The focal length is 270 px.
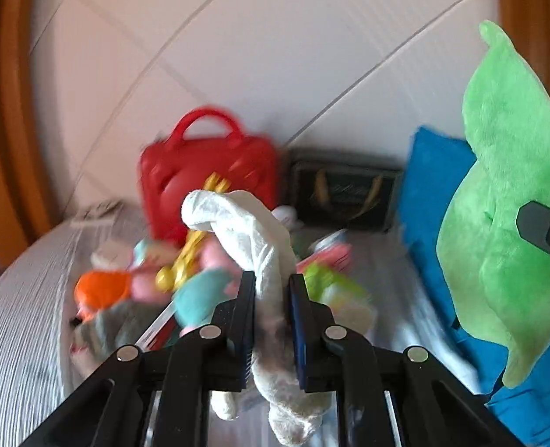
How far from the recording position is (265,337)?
10.0 cm

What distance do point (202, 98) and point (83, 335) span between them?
56.5 centimetres

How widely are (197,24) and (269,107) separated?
0.28 meters

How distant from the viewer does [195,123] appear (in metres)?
0.56

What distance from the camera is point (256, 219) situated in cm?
12.7

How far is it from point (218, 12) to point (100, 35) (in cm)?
31.8

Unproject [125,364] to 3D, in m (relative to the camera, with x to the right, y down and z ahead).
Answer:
(-0.043, 0.041, 0.061)

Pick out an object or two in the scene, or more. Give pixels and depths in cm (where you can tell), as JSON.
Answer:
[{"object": "red case", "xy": [202, 175]}, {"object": "teal plush", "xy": [201, 297], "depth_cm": 33.4}, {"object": "black gift bag", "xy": [340, 196], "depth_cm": 60.5}, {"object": "white plush", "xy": [253, 240], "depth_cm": 12.1}, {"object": "tabletop", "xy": [17, 310]}, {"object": "grey plush", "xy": [113, 328], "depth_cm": 31.0}]

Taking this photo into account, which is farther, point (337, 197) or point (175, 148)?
point (337, 197)

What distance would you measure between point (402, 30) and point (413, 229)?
52.6cm

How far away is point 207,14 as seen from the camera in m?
0.48

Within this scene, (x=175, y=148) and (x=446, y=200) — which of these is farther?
(x=175, y=148)

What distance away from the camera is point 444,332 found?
1.178 ft

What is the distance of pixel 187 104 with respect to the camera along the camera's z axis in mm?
596

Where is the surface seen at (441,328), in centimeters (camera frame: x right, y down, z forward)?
(28.1, 18.0, 36.8)

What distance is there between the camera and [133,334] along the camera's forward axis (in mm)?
316

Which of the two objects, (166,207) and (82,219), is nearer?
(166,207)

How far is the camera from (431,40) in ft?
1.73
